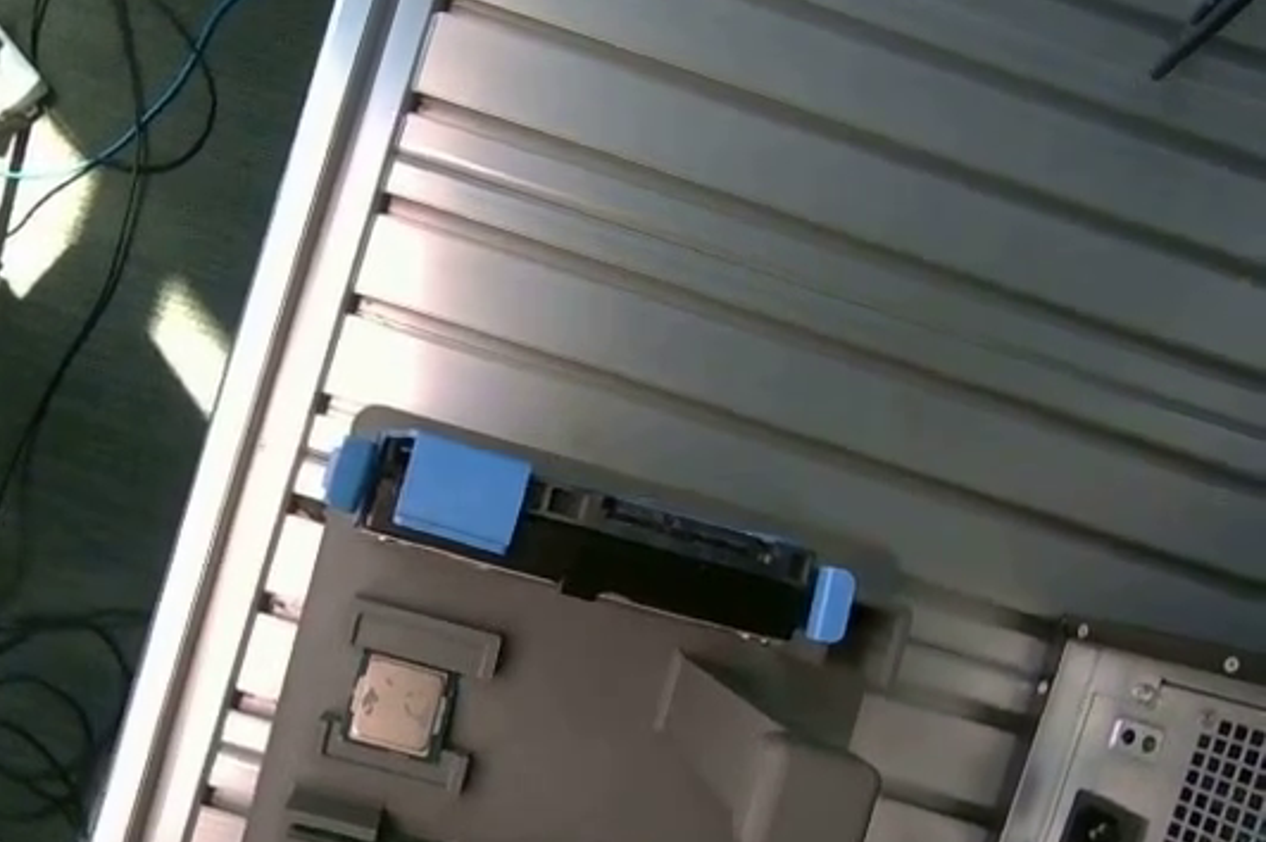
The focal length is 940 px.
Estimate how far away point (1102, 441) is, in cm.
37.2
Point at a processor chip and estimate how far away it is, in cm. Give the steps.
Position in the image: (396, 698)
Edges: (352, 694), (444, 717)
Size in pixels = √((444 - 352)² + (717 - 694)²) = 95 px
True size ≈ 3.5 cm
Depth = focal length · true size / size in pixels = 940 · 3.5 / 95 = 34.6 cm
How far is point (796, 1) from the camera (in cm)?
35.9
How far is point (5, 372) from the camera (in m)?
1.173
